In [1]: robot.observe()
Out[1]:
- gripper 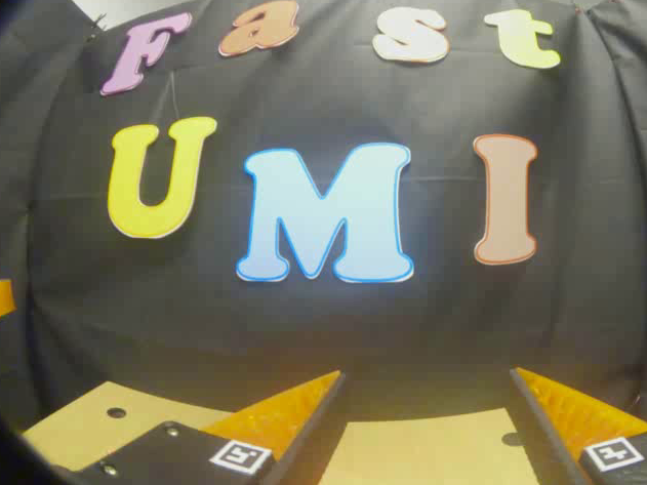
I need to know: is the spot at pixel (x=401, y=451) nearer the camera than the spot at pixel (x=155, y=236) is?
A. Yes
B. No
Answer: A
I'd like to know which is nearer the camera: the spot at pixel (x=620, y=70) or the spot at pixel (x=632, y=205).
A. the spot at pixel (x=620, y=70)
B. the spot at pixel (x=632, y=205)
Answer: B
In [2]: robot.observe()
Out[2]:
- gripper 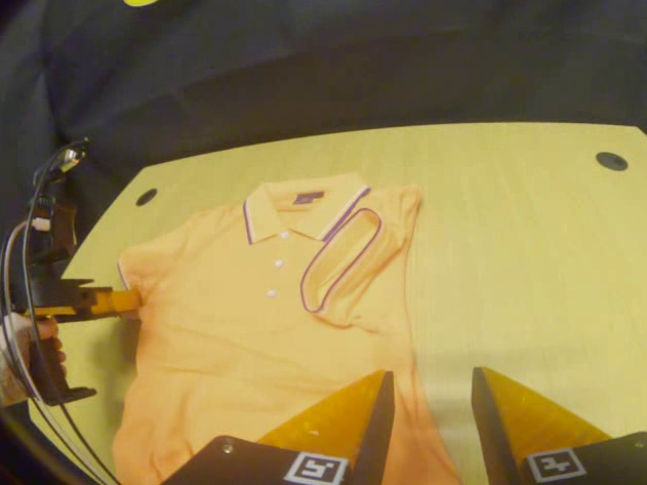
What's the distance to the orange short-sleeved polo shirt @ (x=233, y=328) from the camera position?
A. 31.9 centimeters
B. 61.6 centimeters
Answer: A
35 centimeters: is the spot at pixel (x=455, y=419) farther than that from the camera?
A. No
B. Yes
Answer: A
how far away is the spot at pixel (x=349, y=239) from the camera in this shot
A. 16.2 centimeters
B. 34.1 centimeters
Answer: B
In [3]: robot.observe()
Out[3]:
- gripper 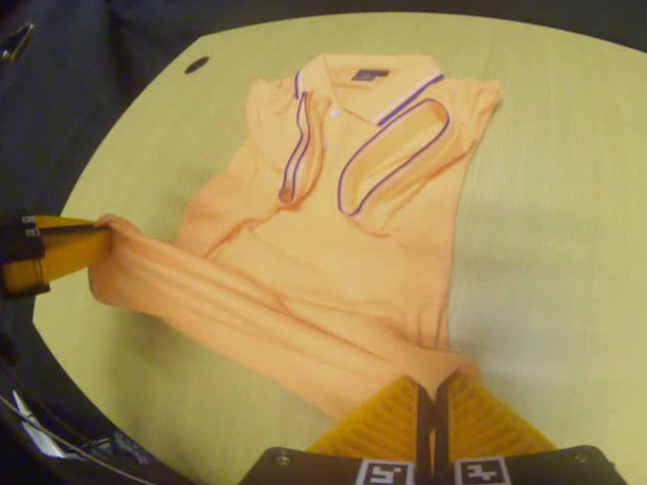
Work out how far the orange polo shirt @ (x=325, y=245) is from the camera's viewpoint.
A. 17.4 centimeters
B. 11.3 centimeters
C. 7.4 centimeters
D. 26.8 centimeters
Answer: D
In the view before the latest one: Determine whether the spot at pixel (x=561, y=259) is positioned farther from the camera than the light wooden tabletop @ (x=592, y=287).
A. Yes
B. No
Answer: A
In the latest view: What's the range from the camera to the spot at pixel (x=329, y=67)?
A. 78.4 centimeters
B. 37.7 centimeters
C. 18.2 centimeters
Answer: B
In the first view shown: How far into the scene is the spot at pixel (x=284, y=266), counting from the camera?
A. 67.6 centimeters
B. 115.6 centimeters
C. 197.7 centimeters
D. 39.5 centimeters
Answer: A
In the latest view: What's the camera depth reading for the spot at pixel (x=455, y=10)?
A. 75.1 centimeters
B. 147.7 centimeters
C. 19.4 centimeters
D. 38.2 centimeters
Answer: D
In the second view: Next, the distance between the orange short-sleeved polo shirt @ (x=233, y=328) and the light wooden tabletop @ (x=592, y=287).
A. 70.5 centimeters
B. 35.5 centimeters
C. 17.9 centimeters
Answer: B
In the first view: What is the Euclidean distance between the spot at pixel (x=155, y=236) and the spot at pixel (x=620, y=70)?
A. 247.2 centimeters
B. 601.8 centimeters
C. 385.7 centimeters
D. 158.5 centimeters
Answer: D
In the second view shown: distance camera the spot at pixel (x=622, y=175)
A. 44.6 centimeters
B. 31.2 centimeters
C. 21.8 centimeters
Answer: B
